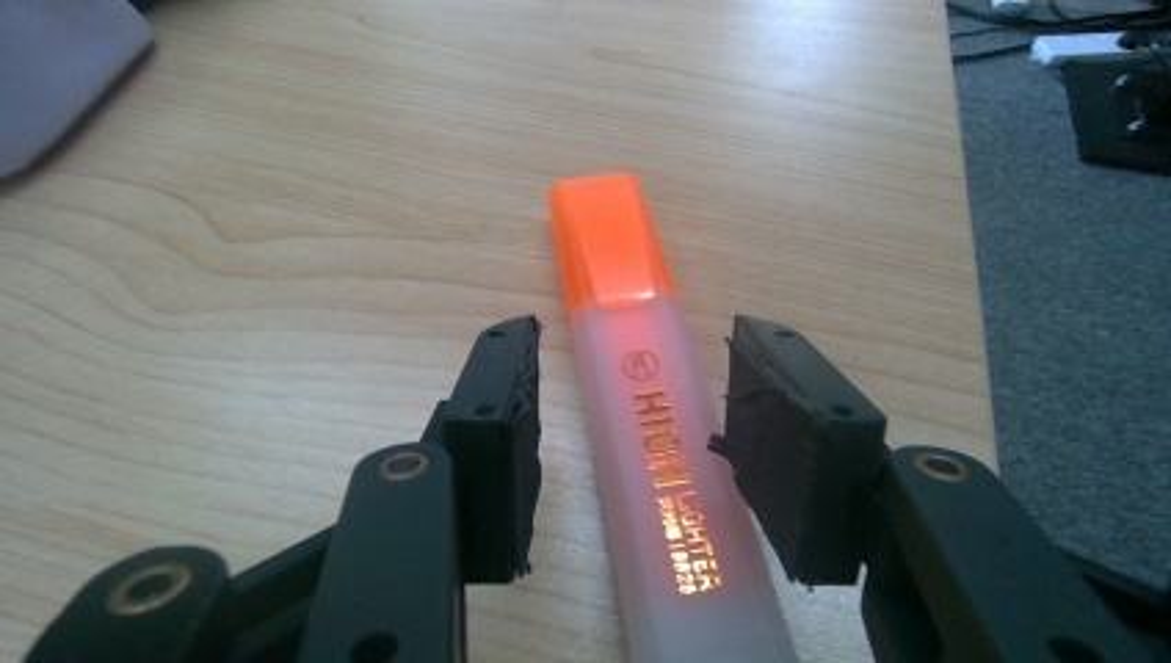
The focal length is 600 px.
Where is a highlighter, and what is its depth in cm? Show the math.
Location: (650, 443)
Edges: (591, 450), (709, 411)
Apparent span = √((709 − 591)² + (450 − 411)²) = 124 px
Real span ≈ 1.9 cm
Distance from the camera = focal length × real span ÷ apparent span = 600 × 1.9 ÷ 124 = 9.2 cm
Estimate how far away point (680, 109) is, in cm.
18.6
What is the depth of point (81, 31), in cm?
18.4
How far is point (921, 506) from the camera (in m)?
0.06
